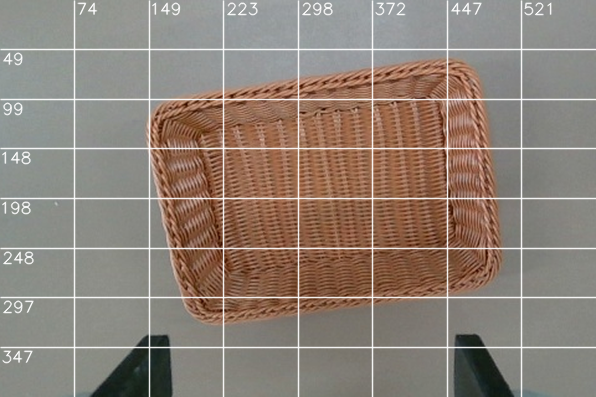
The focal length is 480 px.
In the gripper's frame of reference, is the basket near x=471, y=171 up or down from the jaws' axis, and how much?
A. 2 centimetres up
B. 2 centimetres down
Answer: A
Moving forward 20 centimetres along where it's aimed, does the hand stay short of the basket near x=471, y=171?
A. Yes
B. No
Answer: A
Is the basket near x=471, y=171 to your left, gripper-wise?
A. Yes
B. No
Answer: B
